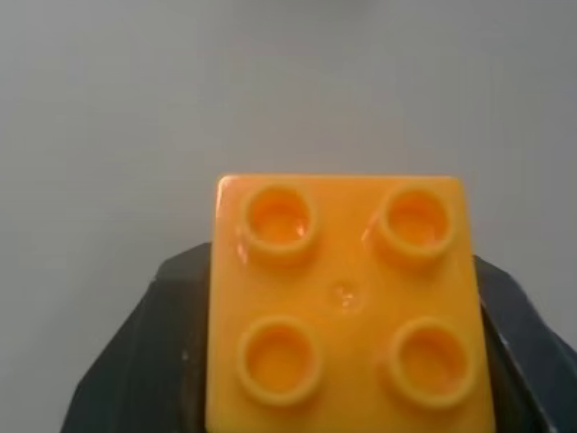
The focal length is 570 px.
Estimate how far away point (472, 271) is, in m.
0.07
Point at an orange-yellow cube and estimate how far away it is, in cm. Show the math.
Pixel: (344, 304)
Edges: (209, 306), (479, 310)
Apparent size = √((479 - 209)² + (310 - 306)²) = 270 px
Actual size ≈ 3.4 cm
Depth = focal length × actual size / apparent size = 570 × 3.4 / 270 = 7.2 cm
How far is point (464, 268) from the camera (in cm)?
7.2
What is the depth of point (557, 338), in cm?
6.9
